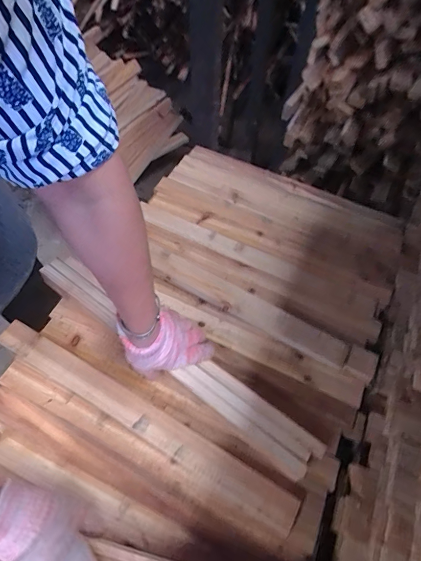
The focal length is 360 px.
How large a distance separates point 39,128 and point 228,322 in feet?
1.486

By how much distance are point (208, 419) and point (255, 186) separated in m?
0.514

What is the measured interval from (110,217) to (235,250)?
41.5cm

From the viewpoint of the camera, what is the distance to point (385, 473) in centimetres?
46.5

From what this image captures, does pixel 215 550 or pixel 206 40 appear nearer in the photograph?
pixel 215 550

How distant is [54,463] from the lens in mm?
490

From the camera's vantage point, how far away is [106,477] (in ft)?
1.588

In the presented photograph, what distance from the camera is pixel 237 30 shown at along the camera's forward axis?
1.754m

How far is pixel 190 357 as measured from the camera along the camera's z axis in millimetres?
540

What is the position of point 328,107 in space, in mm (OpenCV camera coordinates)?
(330, -485, 1003)

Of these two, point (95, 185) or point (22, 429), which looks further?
point (22, 429)

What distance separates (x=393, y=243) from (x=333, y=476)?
0.462 meters

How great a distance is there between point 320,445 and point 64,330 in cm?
43.7

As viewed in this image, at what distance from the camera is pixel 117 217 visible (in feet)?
1.079

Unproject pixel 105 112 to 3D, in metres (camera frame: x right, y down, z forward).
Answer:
(-0.078, -0.125, 0.266)

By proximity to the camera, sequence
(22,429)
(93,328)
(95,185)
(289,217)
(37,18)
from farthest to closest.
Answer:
1. (289,217)
2. (93,328)
3. (22,429)
4. (95,185)
5. (37,18)

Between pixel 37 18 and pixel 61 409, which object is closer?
pixel 37 18

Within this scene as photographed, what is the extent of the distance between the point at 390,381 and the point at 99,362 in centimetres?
46.8

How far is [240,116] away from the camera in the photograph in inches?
55.43

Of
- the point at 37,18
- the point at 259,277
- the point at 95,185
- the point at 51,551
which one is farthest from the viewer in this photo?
the point at 259,277

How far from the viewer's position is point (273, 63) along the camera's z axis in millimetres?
1906

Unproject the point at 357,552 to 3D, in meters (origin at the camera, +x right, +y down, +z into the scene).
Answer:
(0.184, 0.343, 0.450)

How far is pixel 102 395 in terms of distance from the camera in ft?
1.738
